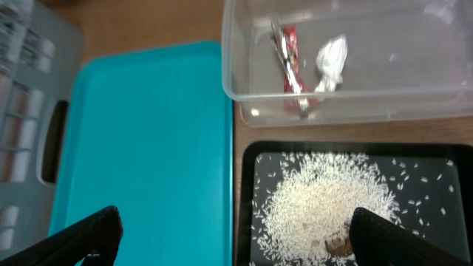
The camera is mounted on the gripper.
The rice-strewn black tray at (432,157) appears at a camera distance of 0.296 m.
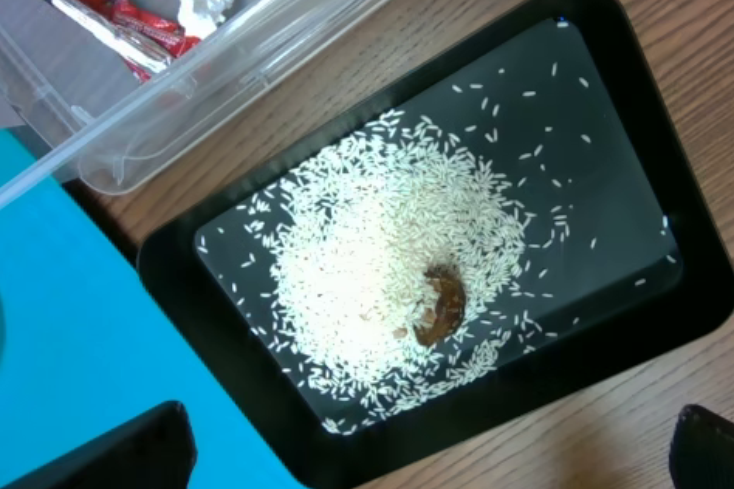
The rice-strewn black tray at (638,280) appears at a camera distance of 0.292 m.
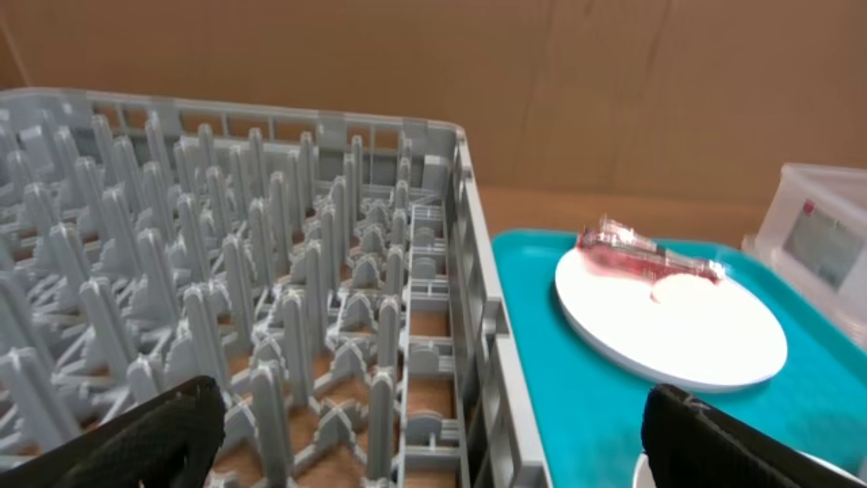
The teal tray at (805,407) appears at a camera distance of 0.321 m.
